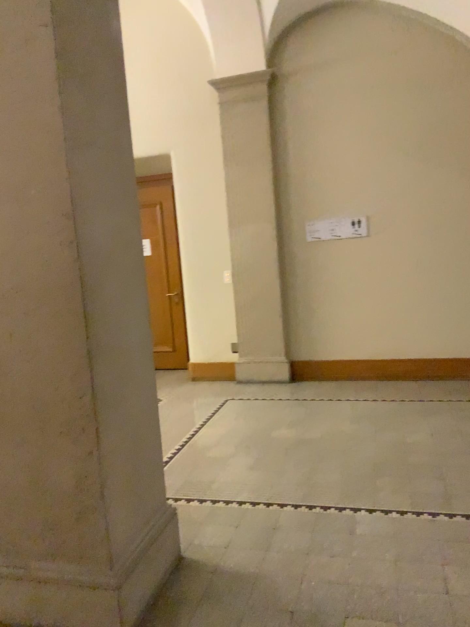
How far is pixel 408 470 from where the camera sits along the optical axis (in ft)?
10.6

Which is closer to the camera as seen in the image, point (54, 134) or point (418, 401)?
point (54, 134)

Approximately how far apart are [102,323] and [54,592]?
1.09 metres

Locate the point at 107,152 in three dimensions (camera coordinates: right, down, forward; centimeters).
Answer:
(-51, -62, 208)

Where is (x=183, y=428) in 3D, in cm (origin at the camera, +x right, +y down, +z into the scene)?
(-42, 101, 431)

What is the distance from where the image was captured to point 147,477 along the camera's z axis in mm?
2225

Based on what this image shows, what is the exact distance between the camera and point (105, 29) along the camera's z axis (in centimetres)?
205

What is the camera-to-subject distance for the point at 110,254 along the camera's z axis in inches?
82.4

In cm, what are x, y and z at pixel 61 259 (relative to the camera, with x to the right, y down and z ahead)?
(-63, -17, 190)

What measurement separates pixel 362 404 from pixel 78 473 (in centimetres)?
319

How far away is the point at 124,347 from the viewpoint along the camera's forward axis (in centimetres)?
218

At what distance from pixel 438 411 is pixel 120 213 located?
3.26m

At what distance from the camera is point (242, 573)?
7.62ft

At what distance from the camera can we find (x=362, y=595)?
212cm

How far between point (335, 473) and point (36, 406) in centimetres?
201

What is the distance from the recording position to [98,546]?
78.6 inches

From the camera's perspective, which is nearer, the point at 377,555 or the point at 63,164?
the point at 63,164

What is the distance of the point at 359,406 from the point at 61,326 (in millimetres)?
3275

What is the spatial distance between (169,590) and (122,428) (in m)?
0.76

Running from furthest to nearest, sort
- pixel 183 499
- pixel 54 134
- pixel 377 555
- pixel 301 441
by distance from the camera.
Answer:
pixel 301 441
pixel 183 499
pixel 377 555
pixel 54 134

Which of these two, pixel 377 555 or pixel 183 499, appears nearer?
pixel 377 555

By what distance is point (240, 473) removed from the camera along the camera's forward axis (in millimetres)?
3385

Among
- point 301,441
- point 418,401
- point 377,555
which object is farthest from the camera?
point 418,401
